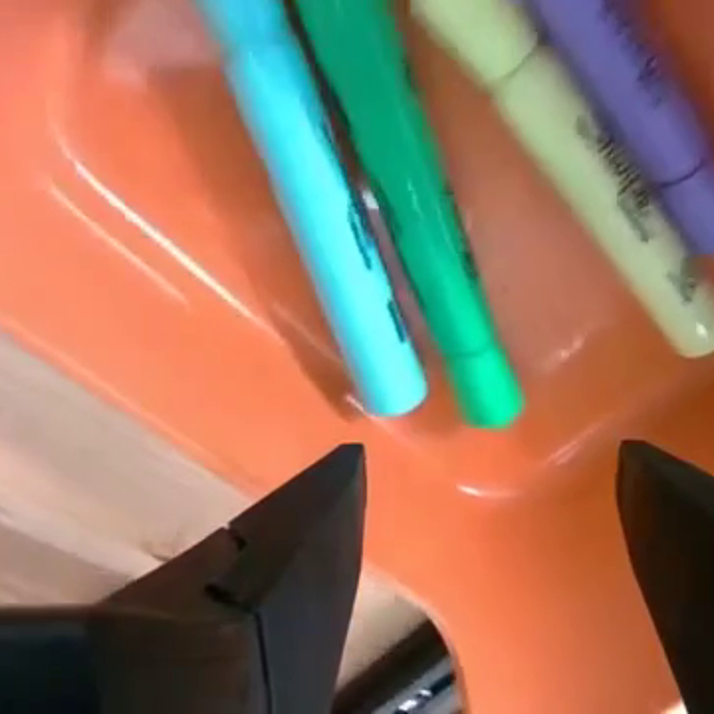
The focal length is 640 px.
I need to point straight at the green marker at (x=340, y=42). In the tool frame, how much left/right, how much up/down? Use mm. left 30 mm; up 70 mm
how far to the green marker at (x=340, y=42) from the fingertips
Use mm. 88 mm
